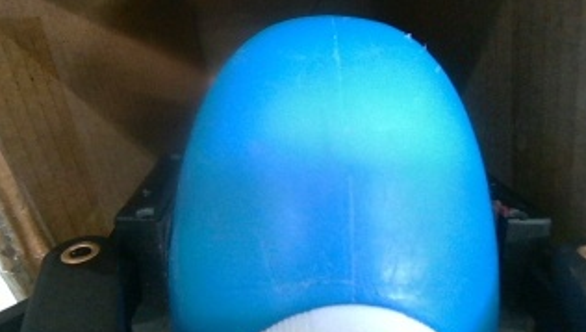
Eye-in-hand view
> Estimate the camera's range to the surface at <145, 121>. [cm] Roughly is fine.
13 cm
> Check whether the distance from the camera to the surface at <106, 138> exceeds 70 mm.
yes
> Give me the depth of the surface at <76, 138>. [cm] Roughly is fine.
9 cm
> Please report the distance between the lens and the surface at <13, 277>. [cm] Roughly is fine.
6 cm
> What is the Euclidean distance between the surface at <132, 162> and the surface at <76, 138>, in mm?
27 mm
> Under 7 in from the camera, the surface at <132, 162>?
yes
